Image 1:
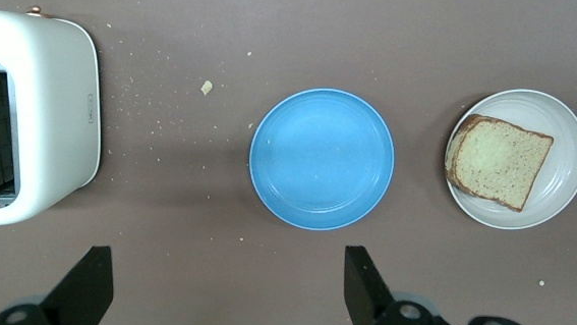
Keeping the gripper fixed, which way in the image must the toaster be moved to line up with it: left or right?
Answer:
right
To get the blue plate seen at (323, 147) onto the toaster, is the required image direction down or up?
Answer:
up
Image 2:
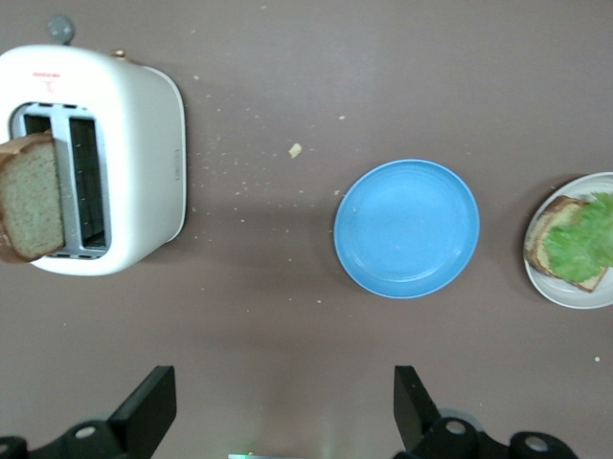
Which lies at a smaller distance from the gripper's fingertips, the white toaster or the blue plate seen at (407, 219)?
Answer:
white toaster
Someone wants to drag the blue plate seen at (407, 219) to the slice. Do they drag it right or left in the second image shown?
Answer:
left
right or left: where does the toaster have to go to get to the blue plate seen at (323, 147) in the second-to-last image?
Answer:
right
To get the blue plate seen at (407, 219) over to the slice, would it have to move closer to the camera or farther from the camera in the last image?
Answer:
closer
